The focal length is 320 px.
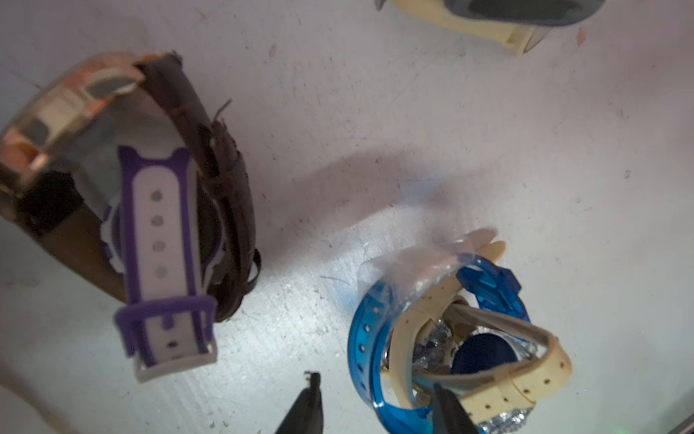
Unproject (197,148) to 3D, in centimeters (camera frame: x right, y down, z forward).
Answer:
(-3.7, -1.6, 8.4)

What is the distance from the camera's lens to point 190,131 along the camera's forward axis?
0.271 feet

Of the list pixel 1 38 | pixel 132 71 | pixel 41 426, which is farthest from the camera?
pixel 41 426

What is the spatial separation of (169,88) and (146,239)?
0.033 meters

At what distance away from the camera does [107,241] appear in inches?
3.85

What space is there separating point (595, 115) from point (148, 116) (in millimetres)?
180

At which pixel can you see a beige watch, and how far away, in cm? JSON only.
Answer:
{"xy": [539, 366], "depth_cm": 9.3}

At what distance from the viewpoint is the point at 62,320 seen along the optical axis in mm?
113

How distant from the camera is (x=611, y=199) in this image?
0.163 m

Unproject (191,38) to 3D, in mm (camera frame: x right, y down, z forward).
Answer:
(-45, -50, 101)

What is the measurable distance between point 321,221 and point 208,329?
0.056 meters

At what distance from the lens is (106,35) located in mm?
97

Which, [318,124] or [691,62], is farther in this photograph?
[691,62]

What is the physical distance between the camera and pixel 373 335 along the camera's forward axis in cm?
10.5

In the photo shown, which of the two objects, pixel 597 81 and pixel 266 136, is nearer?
pixel 266 136

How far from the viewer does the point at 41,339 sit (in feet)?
0.369

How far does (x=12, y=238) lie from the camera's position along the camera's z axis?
10.5 cm
